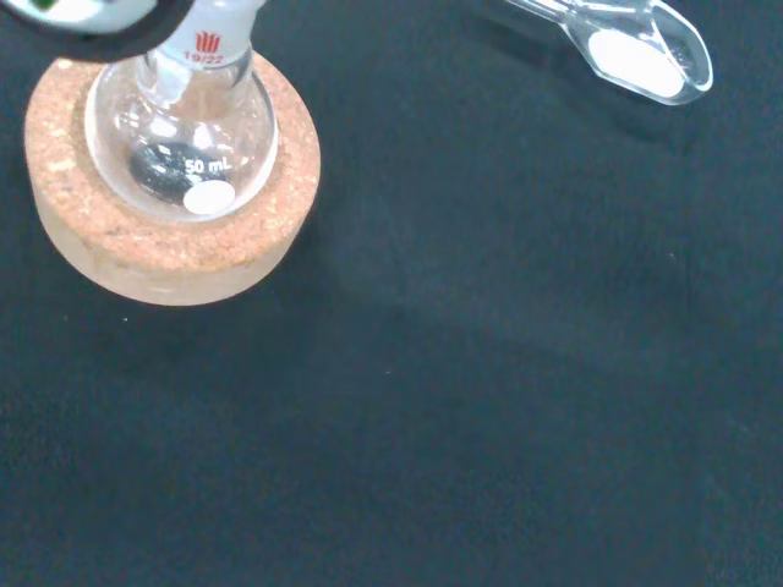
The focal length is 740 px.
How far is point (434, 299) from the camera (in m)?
0.253
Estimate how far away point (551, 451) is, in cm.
25.0
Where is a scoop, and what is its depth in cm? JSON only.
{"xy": [640, 45], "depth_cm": 31.3}
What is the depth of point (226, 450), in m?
0.213
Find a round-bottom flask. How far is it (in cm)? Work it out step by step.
Pixel: (180, 122)
Edge pixels: (86, 121), (271, 103)
Span in pixels = sqrt((271 - 86)**2 + (121 - 103)**2) = 186 px
Physical span ~ 4.7 cm
Depth = focal length * physical span / span in pixels = 740 * 4.7 / 186 = 18.7 cm
